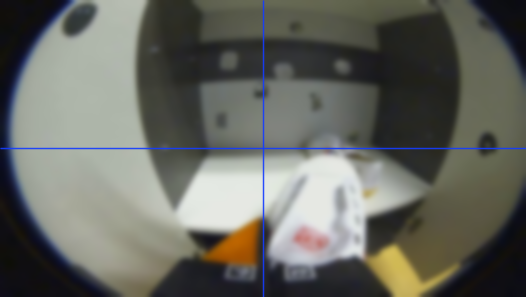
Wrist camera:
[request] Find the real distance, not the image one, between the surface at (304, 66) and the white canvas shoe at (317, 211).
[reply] Straight line: 386 millimetres.
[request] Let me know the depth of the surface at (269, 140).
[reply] The depth is 463 millimetres.
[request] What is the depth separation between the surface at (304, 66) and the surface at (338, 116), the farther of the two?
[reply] The surface at (338, 116) is 62 millimetres farther back.
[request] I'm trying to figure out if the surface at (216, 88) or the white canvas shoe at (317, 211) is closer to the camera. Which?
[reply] The white canvas shoe at (317, 211) is closer.
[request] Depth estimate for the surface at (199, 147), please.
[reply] Approximately 400 millimetres.
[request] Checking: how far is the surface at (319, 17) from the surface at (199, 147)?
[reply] Estimated: 487 millimetres.
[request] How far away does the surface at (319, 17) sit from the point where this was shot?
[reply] About 313 millimetres from the camera.
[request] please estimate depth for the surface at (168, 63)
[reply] Roughly 218 millimetres from the viewpoint.
